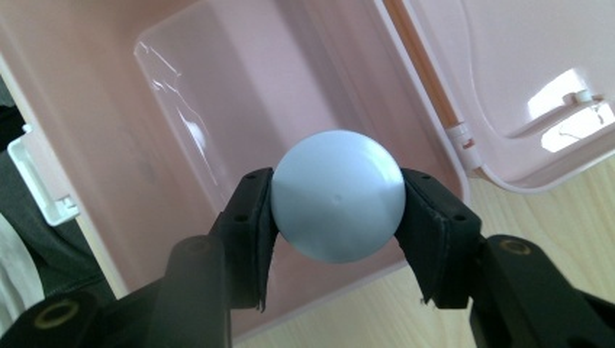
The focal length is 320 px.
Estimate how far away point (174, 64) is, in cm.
25.6
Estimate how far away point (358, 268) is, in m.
0.14
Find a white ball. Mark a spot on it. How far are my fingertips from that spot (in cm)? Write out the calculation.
Where the fingertips would meet: pixel (331, 192), depth ≈ 11.2 cm
White ball: pixel (338, 192), depth ≈ 8.8 cm
Forward = object depth - fingertip depth = 8.8 - 11.2 = -2.4 cm
Right of the fingertips ≈ 0.0 cm
Down from the fingertips ≈ -0.1 cm
Total distance = sqrt(forward^2 + right^2 + down^2) = sqrt((-2.4)^2 + 0.0^2 + (-0.1)^2) = 2.4 cm
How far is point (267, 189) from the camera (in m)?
0.10
